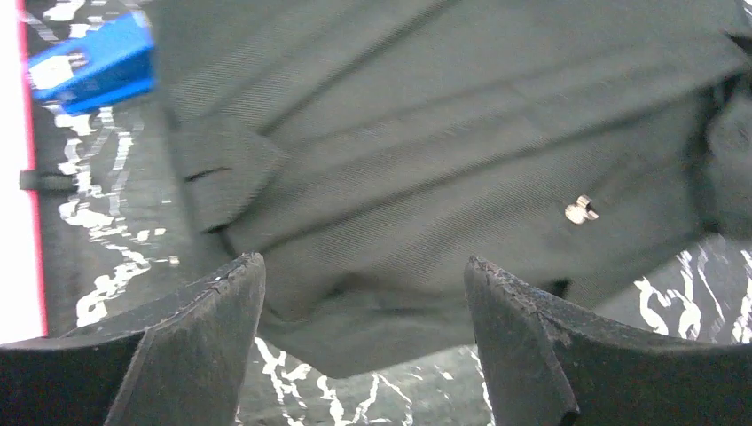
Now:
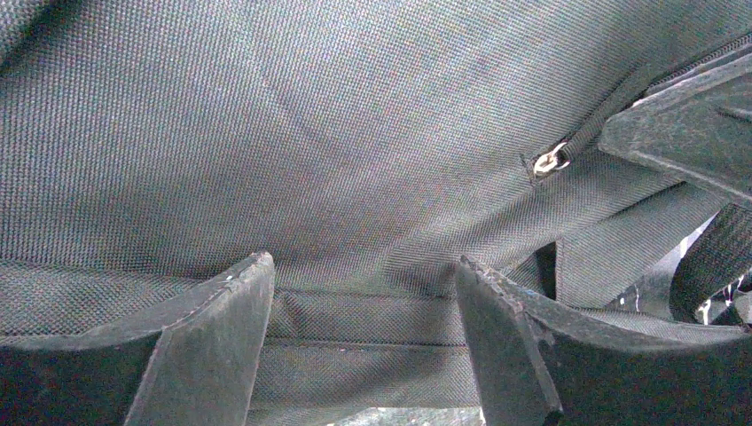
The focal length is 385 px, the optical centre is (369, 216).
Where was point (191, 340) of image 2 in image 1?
on the gripper
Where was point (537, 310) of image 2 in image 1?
on the gripper
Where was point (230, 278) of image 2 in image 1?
on the gripper
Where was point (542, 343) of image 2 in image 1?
on the gripper
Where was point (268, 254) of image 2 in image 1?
moved
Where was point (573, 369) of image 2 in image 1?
on the gripper
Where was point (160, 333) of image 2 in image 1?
on the gripper
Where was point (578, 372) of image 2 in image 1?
on the gripper
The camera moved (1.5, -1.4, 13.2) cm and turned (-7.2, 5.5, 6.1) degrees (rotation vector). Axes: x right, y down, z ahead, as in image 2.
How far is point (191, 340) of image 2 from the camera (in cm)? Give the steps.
In image 1: it moves with the camera, so can't triangulate
Estimated depth ≈ 8.0 cm
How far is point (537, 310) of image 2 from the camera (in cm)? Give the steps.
In image 1: it moves with the camera, so can't triangulate
Estimated depth ≈ 8.9 cm
